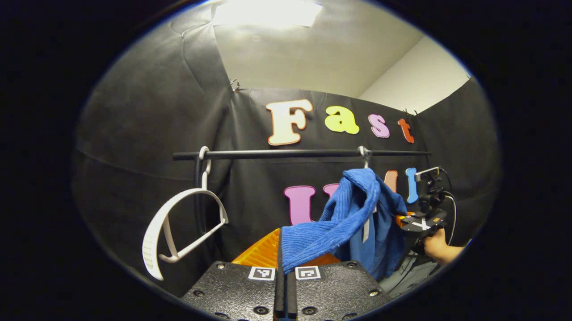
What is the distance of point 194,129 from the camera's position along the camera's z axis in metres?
0.379

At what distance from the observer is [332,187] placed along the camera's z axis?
2.209 feet

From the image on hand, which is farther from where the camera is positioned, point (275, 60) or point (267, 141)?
point (275, 60)

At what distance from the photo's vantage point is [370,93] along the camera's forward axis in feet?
5.881

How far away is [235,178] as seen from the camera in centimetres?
63.6

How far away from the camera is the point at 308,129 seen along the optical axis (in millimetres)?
761

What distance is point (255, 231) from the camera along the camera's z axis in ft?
1.920

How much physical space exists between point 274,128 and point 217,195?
1.559 feet

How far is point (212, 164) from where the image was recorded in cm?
49.0

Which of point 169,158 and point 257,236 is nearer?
point 169,158

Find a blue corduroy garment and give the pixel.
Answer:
[353, 214]

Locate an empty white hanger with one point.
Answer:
(178, 227)

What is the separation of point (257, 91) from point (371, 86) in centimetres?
207.9

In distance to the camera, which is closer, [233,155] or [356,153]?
[233,155]

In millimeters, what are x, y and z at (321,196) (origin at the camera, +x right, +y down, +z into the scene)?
(177, 189, 664)

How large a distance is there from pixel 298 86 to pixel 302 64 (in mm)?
437

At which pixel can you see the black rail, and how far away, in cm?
(290, 154), 27.1 cm

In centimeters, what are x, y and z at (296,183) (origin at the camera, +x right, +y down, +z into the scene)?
(5.0, 11.5, 67.4)

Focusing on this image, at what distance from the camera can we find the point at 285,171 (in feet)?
2.256

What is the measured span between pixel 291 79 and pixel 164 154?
6.684 feet
